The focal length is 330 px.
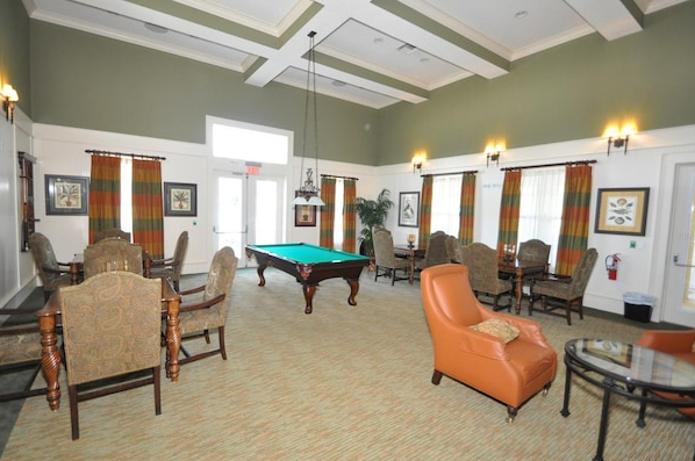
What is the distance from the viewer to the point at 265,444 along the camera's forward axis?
218cm

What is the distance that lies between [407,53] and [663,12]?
386cm

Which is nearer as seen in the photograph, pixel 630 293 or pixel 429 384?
pixel 429 384

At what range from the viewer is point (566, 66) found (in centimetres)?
601

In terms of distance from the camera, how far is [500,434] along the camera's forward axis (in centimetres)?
234

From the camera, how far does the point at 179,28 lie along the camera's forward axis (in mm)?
5197

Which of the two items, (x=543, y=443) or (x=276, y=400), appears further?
(x=276, y=400)

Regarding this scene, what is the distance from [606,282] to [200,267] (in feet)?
25.5

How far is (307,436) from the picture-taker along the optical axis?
2.28 metres

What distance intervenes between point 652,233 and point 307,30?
608 cm

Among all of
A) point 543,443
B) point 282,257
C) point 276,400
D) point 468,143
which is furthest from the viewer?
point 468,143

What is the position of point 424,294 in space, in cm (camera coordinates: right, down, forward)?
(67, 55, 288)

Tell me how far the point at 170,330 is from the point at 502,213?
20.6 feet

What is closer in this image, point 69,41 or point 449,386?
point 449,386

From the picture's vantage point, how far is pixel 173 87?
6.90 metres

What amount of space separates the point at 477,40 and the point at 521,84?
137cm

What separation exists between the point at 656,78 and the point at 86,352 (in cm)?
756

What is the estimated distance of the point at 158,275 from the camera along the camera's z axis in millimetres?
5000

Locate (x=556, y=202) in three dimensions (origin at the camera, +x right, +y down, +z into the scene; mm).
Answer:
(3834, -510, 6155)

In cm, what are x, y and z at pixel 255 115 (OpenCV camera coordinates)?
(-217, -270, 790)

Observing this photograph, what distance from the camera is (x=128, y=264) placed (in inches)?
164

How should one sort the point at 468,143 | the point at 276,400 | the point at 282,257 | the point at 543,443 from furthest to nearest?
the point at 468,143 → the point at 282,257 → the point at 276,400 → the point at 543,443

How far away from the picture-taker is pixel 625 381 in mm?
1973
